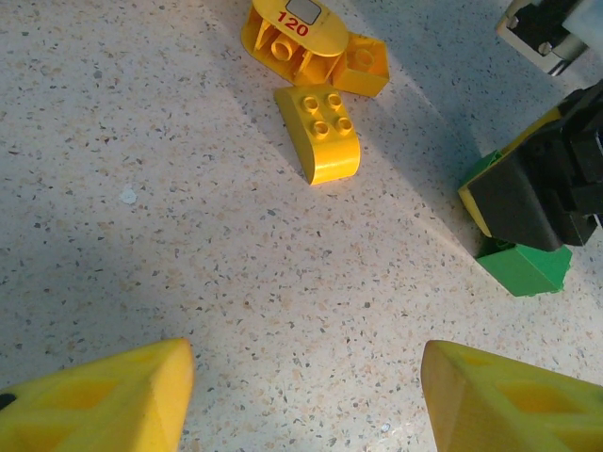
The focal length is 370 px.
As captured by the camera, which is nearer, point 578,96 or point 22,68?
point 22,68

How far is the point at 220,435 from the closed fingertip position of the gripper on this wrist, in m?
0.098

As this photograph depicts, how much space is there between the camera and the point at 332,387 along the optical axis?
0.608ft

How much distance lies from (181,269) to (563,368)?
0.251m

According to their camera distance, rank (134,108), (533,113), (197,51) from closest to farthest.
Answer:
1. (134,108)
2. (197,51)
3. (533,113)

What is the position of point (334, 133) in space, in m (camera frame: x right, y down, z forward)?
(0.019, -0.053, 0.210)

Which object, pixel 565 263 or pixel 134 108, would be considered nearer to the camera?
pixel 134 108

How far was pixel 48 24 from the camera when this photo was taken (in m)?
0.193

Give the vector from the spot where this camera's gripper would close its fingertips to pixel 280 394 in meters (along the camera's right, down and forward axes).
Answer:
(-0.011, 0.047, 0.083)

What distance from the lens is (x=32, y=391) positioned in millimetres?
65

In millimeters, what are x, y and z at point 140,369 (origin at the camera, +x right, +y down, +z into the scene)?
(-32, 29, 73)

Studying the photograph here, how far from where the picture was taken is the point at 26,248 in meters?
0.159

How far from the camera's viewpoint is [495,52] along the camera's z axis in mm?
325

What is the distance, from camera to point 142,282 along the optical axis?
17.1cm

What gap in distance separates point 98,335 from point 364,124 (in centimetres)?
19.5

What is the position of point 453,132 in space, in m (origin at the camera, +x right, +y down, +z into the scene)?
(0.114, -0.070, 0.274)

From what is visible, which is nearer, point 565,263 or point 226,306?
point 226,306

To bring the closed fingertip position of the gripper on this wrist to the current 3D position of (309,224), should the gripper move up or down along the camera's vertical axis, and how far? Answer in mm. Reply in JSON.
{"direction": "up", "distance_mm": 35}

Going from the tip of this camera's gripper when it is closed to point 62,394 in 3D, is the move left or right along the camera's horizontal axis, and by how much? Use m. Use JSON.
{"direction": "left", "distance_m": 0.045}

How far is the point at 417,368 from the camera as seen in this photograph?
204 millimetres

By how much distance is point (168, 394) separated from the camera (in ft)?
0.258

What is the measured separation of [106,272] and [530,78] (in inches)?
14.75

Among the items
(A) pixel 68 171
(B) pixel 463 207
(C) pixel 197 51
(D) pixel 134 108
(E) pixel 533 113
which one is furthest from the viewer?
(E) pixel 533 113

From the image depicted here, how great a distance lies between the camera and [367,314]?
20.5 centimetres

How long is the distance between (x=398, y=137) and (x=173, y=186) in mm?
152

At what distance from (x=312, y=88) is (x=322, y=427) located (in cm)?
18.3

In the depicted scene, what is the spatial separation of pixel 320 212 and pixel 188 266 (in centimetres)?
8.0
